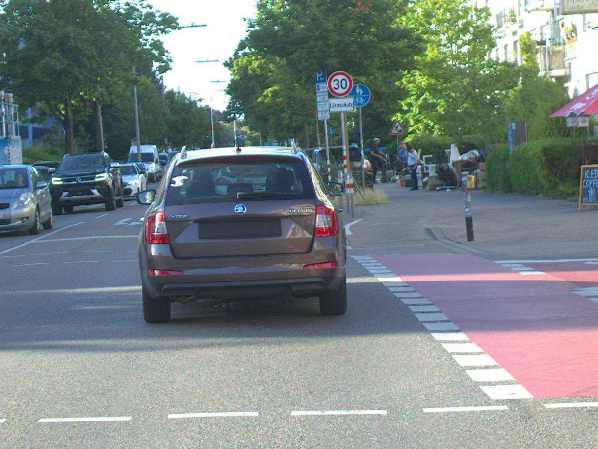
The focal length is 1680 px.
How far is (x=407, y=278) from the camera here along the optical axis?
715 inches

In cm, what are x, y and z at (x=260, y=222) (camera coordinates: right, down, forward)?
(-29, -2, 1295)

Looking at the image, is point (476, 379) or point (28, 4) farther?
point (28, 4)

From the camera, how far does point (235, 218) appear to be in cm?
1293

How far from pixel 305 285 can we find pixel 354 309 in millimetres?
920

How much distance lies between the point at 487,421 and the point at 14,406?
284cm

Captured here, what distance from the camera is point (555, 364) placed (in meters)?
11.2

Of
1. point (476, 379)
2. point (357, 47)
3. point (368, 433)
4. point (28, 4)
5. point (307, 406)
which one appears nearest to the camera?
point (368, 433)

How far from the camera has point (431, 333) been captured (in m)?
12.9

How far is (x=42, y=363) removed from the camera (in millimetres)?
11766

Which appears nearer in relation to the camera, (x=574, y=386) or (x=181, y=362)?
(x=574, y=386)

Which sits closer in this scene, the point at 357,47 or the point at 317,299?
the point at 317,299

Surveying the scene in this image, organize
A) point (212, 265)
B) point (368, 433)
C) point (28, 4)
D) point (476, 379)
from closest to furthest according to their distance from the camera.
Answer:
point (368, 433)
point (476, 379)
point (212, 265)
point (28, 4)

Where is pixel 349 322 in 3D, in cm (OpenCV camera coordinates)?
(42, 79, 1384)

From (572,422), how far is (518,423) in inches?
11.2

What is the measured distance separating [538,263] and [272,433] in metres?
11.8

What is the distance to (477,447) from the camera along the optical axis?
839cm

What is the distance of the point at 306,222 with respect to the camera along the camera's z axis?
1303 cm

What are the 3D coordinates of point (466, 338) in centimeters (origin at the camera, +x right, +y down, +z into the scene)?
(125, 85, 1260)

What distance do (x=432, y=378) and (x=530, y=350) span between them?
1278 millimetres

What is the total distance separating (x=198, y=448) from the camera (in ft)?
27.6

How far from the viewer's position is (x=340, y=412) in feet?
31.2

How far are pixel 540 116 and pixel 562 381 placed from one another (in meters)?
34.6
